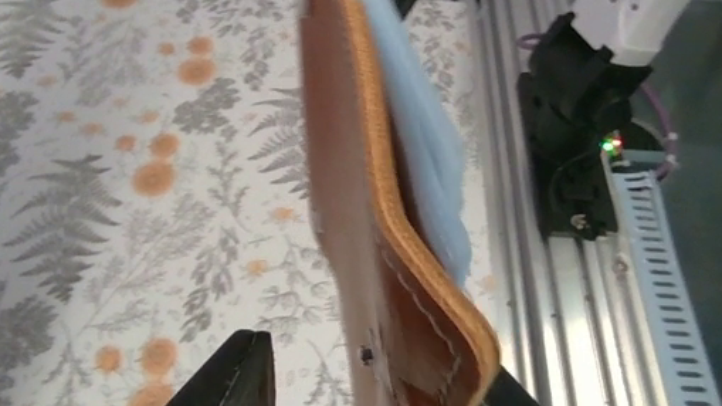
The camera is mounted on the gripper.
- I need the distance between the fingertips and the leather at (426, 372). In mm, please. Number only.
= 25
